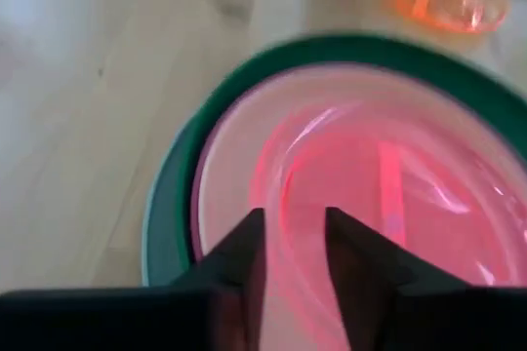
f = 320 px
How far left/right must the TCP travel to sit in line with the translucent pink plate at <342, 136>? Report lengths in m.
For the translucent pink plate at <342, 136>: 0.031m right.
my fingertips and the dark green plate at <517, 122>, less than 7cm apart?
No
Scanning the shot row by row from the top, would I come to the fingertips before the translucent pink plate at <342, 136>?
No.
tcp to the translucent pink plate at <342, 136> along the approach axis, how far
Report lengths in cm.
6.8cm or so.
